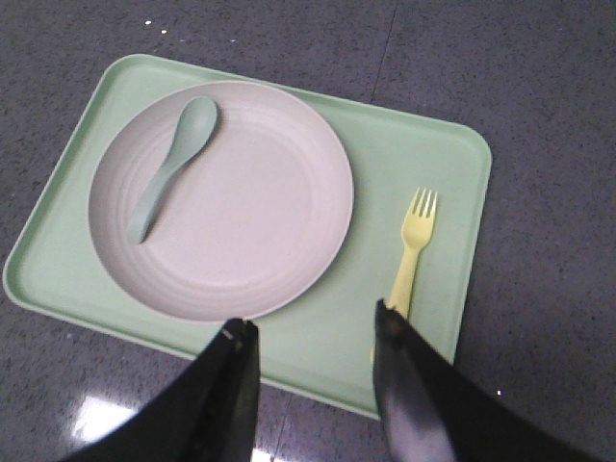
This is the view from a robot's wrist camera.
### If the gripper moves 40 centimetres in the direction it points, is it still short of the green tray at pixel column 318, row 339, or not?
no

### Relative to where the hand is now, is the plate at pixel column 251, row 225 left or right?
left

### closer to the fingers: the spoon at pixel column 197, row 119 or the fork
the fork

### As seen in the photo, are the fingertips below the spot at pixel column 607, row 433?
no

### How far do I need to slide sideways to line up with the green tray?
right 0.6 centimetres

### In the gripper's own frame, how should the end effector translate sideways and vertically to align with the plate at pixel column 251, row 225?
left 5.2 centimetres / down 8.0 centimetres

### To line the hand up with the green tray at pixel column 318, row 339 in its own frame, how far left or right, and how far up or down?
right 0.6 centimetres / down 15.3 centimetres

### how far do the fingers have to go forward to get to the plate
~29.0 centimetres

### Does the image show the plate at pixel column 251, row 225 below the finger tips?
no

